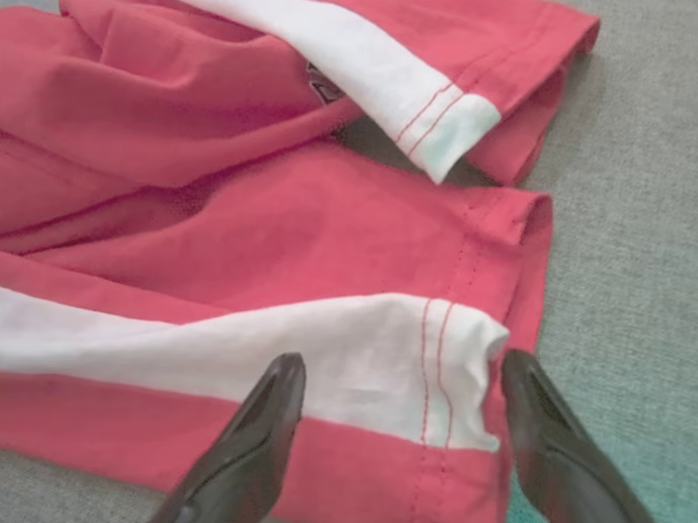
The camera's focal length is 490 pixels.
Estimate the camera's range to point (x=358, y=349). (in m) Digits only. -> 0.112
Camera distance of point (x=601, y=408) (m)? Digits only. -> 0.112
Point (x=501, y=22) — depth (m)? Digits only. -> 0.175
Give the 3D distance separating point (x=601, y=408) and point (x=358, y=349). (in m) Digits only. -> 0.061
please estimate depth for point (x=420, y=309)
(in m) Digits only. -> 0.106
From the camera, how far is point (x=65, y=253) (m)? Digits only. -> 0.154
Please tell me the depth of point (x=551, y=8) as seen from the camera. (in m) Digits only. -> 0.175
